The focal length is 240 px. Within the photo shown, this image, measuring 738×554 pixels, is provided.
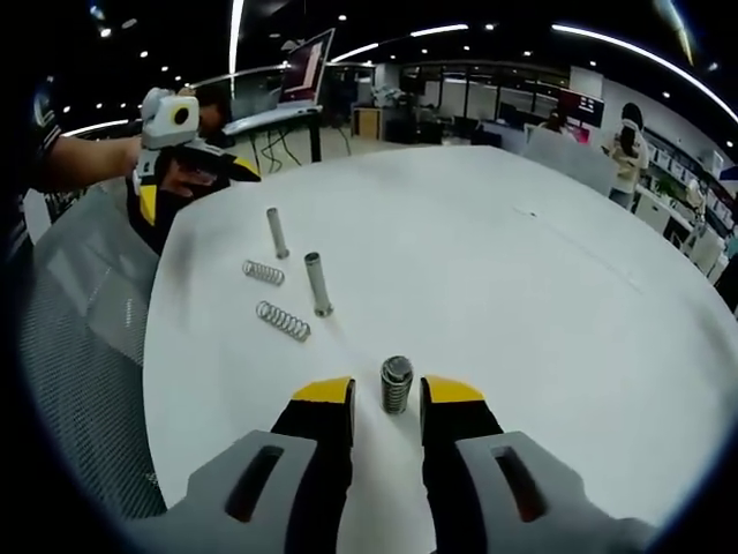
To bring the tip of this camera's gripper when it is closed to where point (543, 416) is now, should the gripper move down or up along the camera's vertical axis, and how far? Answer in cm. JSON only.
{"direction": "down", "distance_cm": 4.0}

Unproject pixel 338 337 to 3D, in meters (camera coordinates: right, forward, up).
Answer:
(-0.031, 0.185, -0.050)

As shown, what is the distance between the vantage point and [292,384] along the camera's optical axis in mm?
152

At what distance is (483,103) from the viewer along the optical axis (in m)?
3.845

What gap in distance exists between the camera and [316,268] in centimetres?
17.0

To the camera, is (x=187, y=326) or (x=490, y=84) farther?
(x=490, y=84)

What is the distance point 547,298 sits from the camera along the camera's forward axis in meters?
0.215

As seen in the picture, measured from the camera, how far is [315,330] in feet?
0.624

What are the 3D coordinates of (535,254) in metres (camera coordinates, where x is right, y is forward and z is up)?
(0.209, 0.277, 0.026)

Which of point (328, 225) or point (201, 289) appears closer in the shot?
point (201, 289)

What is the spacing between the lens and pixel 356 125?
4560mm

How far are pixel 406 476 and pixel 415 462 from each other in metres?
0.011

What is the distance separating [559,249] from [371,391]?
12.90 inches

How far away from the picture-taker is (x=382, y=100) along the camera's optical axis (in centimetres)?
430.1

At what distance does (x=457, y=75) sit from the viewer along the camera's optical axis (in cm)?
383.9

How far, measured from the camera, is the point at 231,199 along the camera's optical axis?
436 mm

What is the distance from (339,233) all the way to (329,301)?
5.19 inches

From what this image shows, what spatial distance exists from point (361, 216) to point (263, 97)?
5577 mm

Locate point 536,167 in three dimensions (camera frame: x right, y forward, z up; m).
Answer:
(0.615, 0.741, 0.411)

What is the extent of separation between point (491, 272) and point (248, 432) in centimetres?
26.6

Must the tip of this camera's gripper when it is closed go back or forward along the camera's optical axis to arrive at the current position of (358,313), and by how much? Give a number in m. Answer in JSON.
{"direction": "forward", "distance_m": 0.079}

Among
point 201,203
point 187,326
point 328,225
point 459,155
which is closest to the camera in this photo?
point 187,326

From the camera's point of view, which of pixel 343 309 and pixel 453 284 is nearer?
pixel 343 309

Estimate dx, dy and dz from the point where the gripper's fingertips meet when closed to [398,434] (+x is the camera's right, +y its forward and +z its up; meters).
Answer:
(0.008, 0.001, -0.037)

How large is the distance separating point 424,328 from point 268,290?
153 millimetres

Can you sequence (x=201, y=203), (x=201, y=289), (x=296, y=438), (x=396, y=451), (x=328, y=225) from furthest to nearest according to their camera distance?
(x=201, y=203) > (x=328, y=225) > (x=201, y=289) > (x=396, y=451) > (x=296, y=438)

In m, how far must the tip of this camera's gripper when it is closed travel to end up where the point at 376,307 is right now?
0.091
